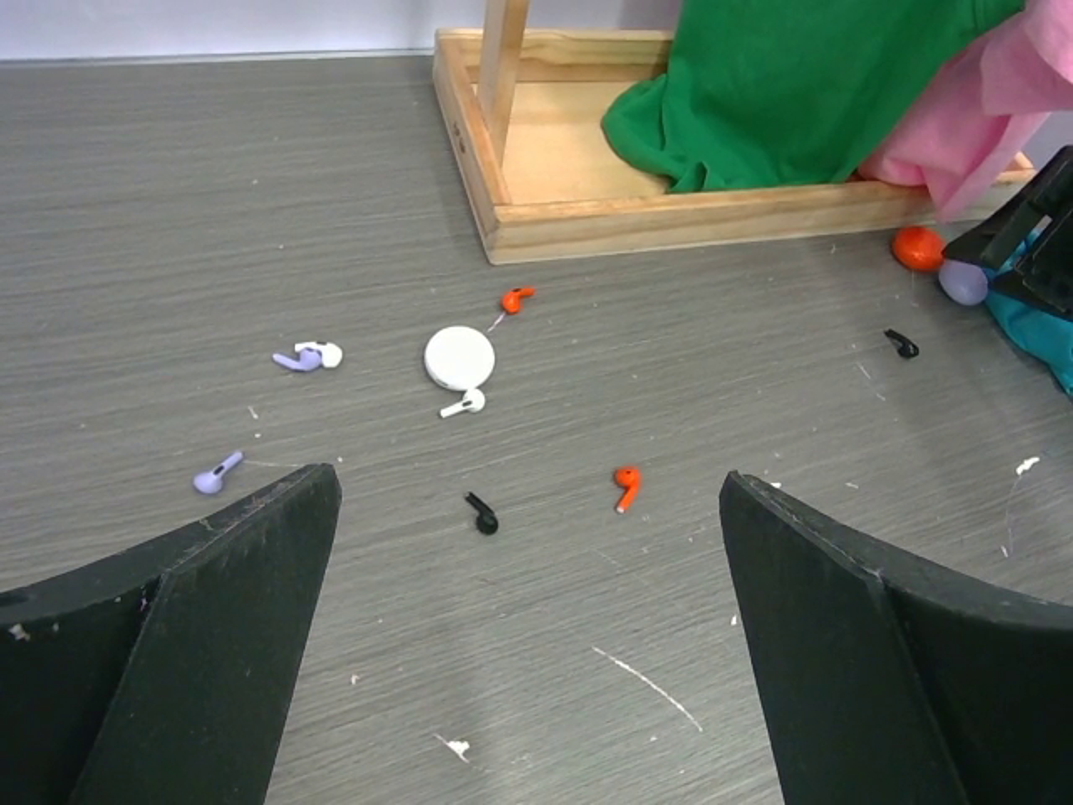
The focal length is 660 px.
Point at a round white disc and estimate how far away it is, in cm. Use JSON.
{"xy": [460, 356], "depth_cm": 46.5}
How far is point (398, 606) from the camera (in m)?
0.390
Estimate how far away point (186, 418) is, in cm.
42.1
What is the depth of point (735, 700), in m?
0.400
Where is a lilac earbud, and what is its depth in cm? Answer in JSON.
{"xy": [207, 482], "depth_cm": 39.7}
